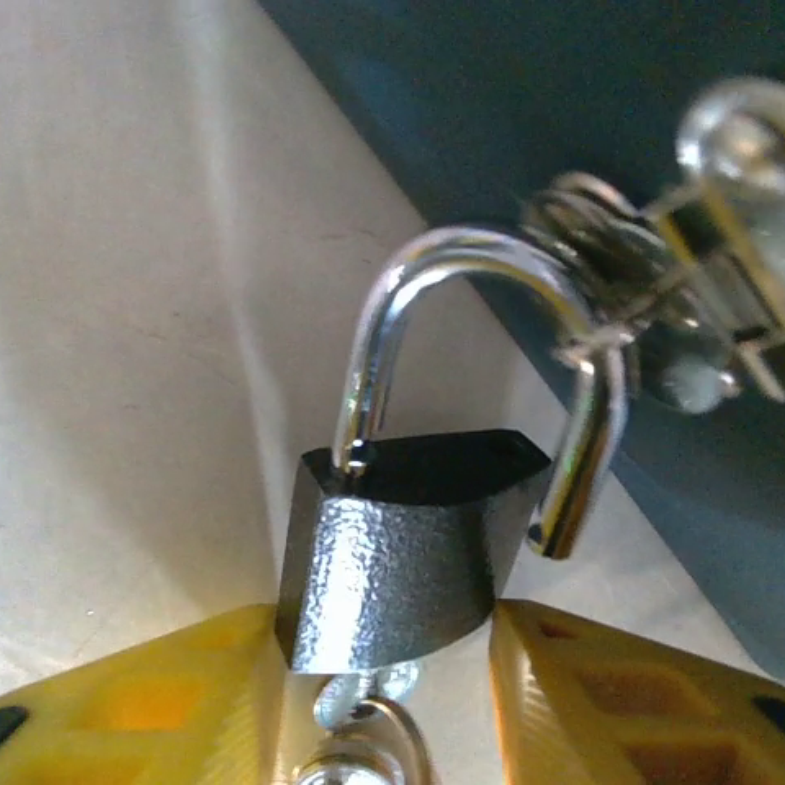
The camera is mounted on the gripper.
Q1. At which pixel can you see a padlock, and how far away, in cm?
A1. (388, 555), 7.1 cm

